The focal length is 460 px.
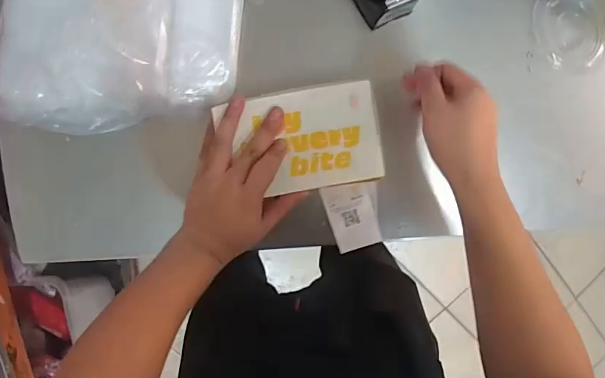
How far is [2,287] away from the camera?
669 millimetres

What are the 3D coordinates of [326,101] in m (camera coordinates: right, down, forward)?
(0.026, -0.097, 0.496)

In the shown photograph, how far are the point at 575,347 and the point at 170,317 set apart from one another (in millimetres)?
390

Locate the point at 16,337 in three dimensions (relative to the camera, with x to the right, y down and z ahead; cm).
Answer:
(-55.3, 26.3, 70.4)

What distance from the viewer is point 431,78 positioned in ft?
1.362

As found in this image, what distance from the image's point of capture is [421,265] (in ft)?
4.914

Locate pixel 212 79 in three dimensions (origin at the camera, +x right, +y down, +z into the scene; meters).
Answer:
(-0.106, -0.128, 0.511)

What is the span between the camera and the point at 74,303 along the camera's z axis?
1089 millimetres

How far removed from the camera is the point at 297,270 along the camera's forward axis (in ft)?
4.756

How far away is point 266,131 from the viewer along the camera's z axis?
49.1cm

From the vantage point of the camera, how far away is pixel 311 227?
573 mm

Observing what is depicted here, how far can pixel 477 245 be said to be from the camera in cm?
38.6

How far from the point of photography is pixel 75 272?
1.154 metres
